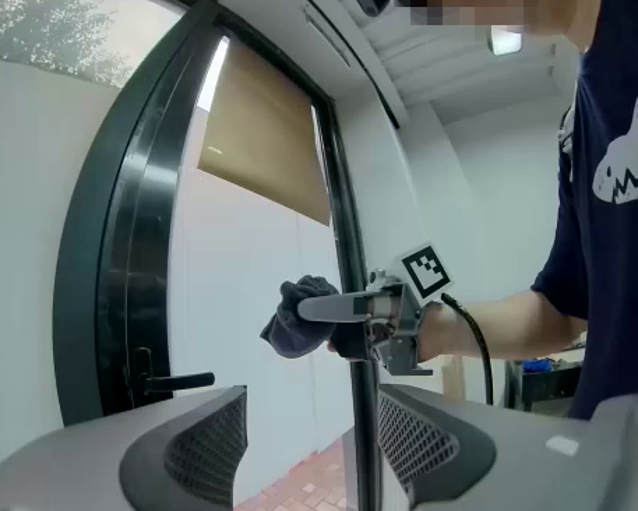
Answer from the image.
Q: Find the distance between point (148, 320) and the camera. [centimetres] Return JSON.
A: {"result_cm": 29}
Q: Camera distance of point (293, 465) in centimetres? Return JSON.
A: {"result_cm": 41}
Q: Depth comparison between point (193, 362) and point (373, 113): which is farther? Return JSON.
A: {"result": "point (373, 113)"}
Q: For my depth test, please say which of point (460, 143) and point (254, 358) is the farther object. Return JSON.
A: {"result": "point (460, 143)"}
